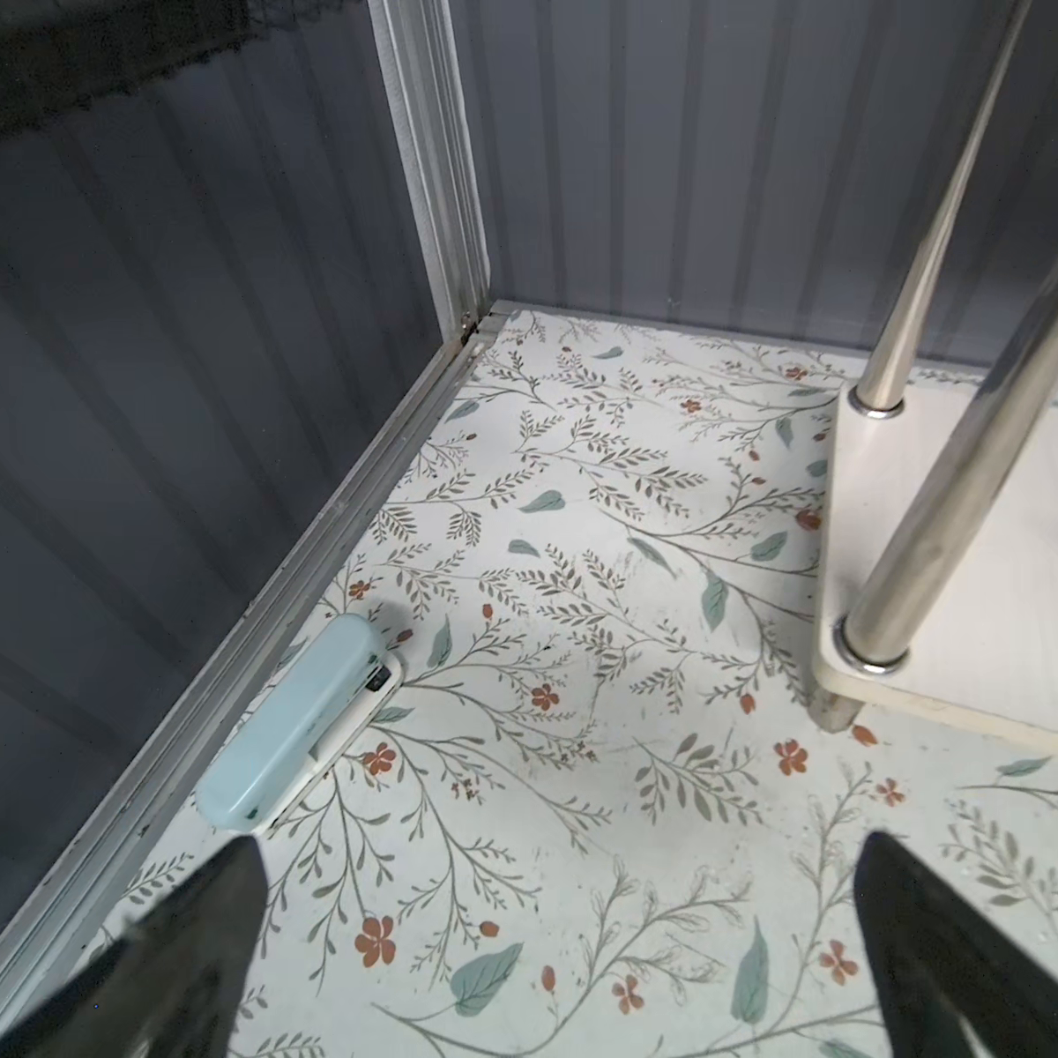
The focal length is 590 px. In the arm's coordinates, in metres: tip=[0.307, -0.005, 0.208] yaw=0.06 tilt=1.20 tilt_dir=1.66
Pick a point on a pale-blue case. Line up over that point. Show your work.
Pale-blue case: at (298, 724)
Where the gripper would land: (588, 1015)
Offset right in the image ≈ -0.130 m
Offset up in the image ≈ 0.099 m
Image right, in the arm's axes = (cos(yaw), sin(yaw)) = (cos(0.06), sin(0.06)) = (0.998, 0.060)
Image up, in the arm's axes = (-sin(yaw), cos(yaw)) = (-0.060, 0.998)
Move = offset right × image right + offset up × image up = -0.130 × (0.998, 0.060) + 0.099 × (-0.060, 0.998) = (-0.136, 0.091) m
Goal = tip + move = (0.307, -0.005) + (-0.136, 0.091) = (0.171, 0.086) m
Distance to move = √((-0.136)² + 0.091²) = 0.164 m
Lined up to begin with (within 0.02 m)? 0.164 ≥ 0.02, so no
